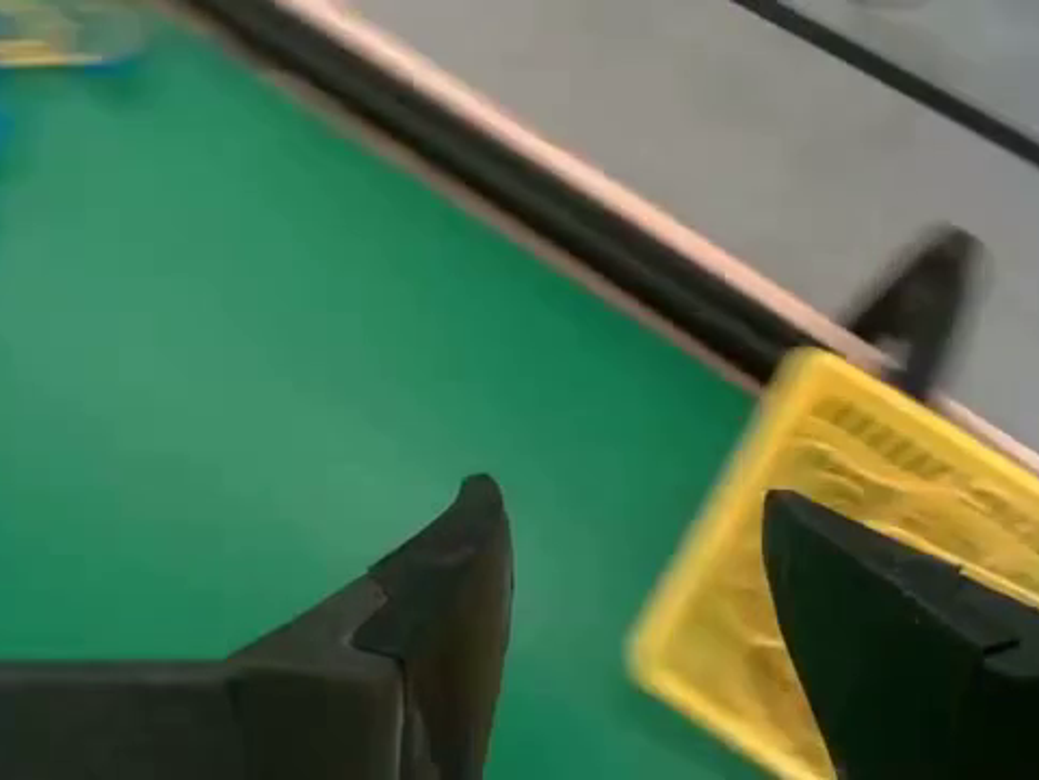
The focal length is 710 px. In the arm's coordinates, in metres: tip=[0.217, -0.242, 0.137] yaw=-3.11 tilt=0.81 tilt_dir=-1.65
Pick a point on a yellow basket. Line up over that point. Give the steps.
Yellow basket: pixel (862, 460)
Where the gripper would land: (562, 627)
Error right in the image: about 0.099 m
Error up in the image: about 0.053 m
Image right, in the arm's axes = (cos(yaw), sin(yaw)) = (cos(-3.11), sin(-3.11)) = (-1.000, -0.032)
Image up, in the arm's axes = (-sin(yaw), cos(yaw)) = (0.032, -1.000)
Move = error right * image right + error up * image up = 0.099 * (-1.000, -0.032) + 0.053 * (0.032, -1.000) = (-0.097, -0.056) m
Goal = tip + move = (0.217, -0.242) + (-0.097, -0.056) = (0.120, -0.298) m
Length of the move = sqrt((-0.097)^2 + (-0.056)^2) = 0.112 m
Lined up before moving (within 0.02 m)? 0.112 >= 0.02, so no
